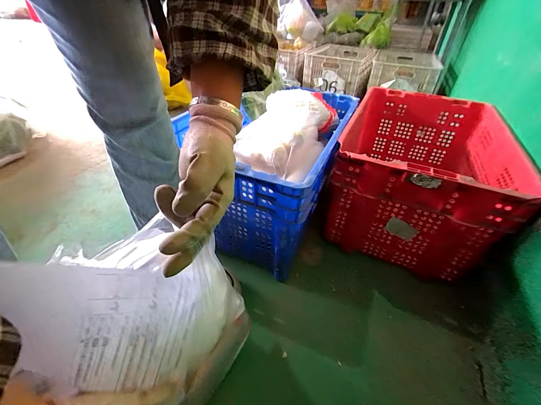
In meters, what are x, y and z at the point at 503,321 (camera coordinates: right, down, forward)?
(0.448, 0.228, 0.489)

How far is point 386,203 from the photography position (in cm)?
57.8

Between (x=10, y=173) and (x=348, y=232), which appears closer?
(x=348, y=232)

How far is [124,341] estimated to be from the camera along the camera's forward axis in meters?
0.246

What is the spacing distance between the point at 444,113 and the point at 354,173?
565 mm

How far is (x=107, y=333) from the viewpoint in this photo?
0.237 metres

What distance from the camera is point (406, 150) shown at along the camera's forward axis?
101.3 cm

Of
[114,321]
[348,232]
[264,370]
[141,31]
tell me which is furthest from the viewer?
[348,232]

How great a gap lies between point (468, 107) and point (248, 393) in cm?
101.9

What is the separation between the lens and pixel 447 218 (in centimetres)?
53.0

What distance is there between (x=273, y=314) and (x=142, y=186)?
386 mm

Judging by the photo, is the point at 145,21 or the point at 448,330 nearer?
the point at 145,21

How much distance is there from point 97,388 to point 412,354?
0.550 meters

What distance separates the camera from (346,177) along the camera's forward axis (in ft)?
1.955

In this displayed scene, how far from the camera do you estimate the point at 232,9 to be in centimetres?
24.6

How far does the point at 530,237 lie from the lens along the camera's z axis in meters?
0.466

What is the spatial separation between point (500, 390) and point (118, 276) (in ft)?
2.121

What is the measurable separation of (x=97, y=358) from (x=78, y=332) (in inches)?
1.28

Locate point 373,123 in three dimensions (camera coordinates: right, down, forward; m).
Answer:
(0.411, -0.314, 1.014)

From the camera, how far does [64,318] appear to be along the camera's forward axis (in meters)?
0.218

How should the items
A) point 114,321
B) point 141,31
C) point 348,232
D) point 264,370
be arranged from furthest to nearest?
point 348,232 → point 264,370 → point 141,31 → point 114,321

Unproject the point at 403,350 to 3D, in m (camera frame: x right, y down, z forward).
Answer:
(0.277, 0.308, 0.534)
